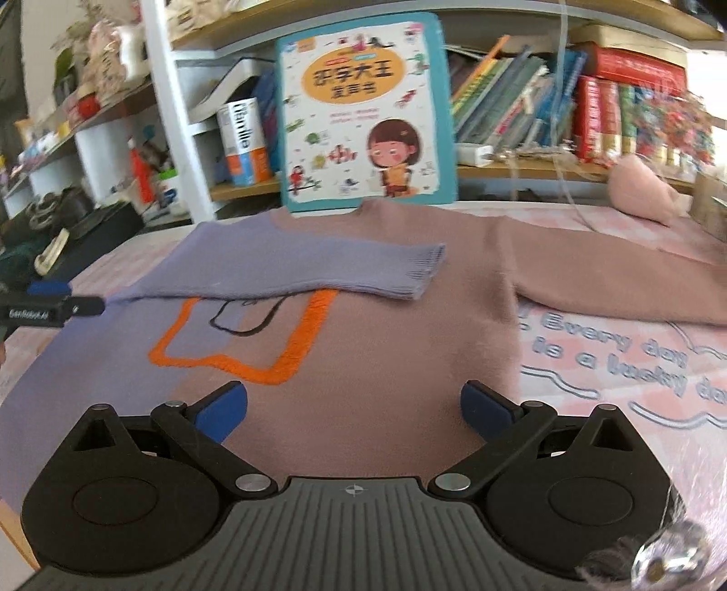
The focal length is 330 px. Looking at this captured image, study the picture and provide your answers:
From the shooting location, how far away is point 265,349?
20.9cm

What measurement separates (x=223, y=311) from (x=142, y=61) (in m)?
0.55

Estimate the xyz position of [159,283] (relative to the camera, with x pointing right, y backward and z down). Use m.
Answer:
(-0.208, -0.328, -0.021)

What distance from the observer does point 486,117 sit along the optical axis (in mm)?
413

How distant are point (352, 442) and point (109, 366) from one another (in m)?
0.20

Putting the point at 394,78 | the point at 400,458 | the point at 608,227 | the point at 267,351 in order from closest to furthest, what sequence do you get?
the point at 400,458 < the point at 267,351 < the point at 608,227 < the point at 394,78

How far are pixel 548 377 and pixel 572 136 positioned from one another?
0.44m

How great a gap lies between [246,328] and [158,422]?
16.0 centimetres

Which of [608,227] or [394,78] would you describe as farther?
[394,78]

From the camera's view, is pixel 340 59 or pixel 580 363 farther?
pixel 340 59

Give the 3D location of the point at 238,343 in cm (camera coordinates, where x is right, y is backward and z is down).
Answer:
(-7.5, -21.8, 2.7)

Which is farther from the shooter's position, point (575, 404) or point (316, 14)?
point (316, 14)

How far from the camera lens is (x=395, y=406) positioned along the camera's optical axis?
0.16 m

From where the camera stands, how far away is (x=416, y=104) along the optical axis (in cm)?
37.9

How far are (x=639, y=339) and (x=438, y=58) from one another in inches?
15.71

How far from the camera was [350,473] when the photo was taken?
134mm

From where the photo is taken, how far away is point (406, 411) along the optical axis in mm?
156

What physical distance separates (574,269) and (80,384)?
40.9cm

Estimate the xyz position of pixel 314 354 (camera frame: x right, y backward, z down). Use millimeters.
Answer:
(-22, -199, 30)

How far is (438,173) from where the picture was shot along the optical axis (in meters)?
0.40

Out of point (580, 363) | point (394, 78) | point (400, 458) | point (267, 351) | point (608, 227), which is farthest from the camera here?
point (394, 78)

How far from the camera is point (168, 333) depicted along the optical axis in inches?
9.67

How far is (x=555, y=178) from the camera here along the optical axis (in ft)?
1.22
